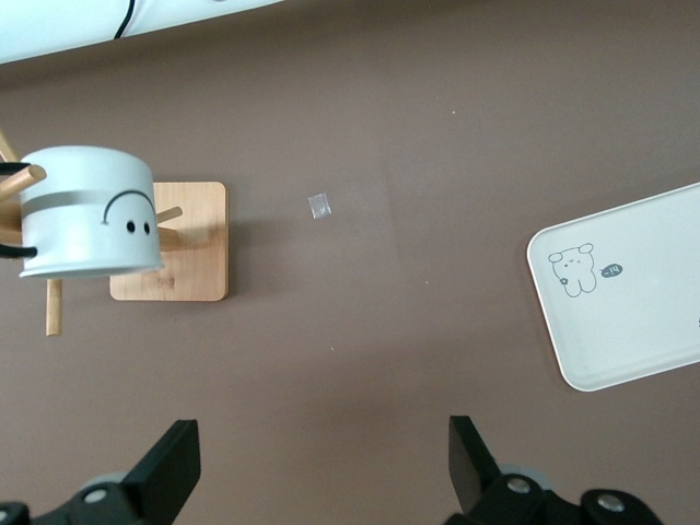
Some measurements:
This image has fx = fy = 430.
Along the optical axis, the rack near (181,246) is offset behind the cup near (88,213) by 28 centimetres.
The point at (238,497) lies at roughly 57 centimetres from the camera.
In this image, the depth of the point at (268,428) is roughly 57 centimetres.
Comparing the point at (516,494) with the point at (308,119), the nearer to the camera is the point at (516,494).
